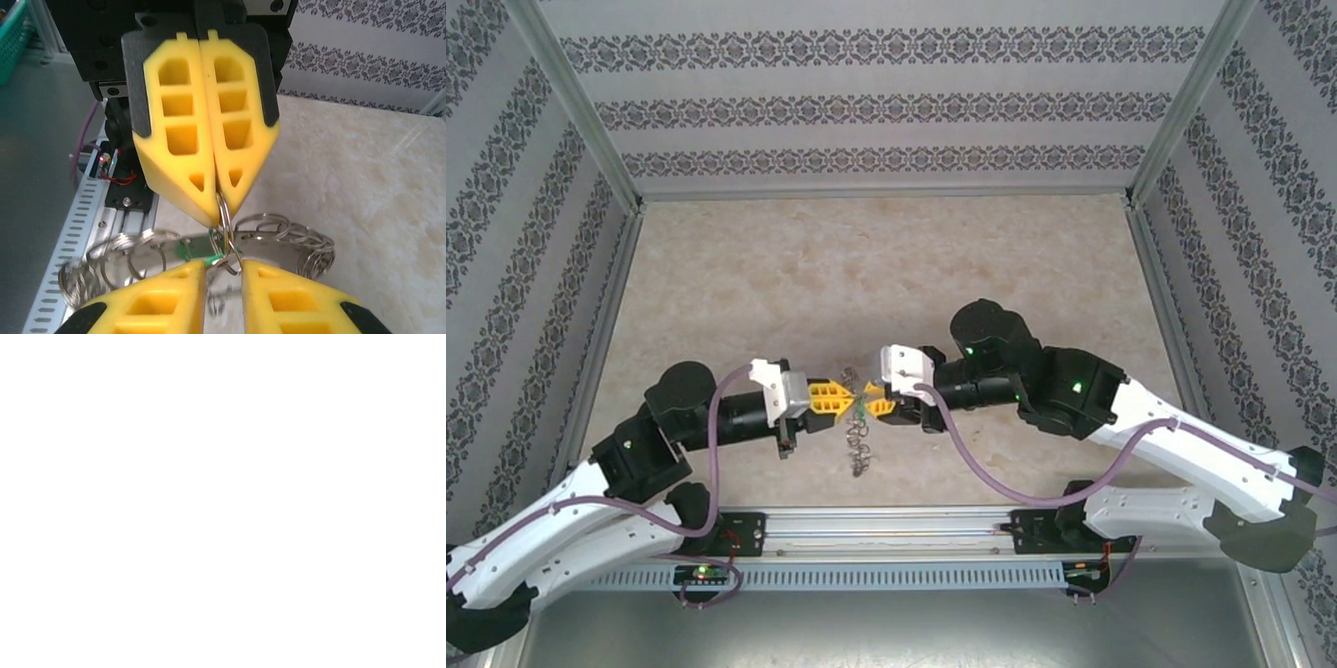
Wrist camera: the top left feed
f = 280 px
Seen from the camera, the teal basket at (x=14, y=35) lies at a depth of 0.543 meters.
Between the spot at pixel (x=133, y=305) and the spot at pixel (x=414, y=278), the one closer to the camera is the spot at pixel (x=133, y=305).
The distance from the camera to the spot at pixel (x=41, y=80) is 0.570 meters.
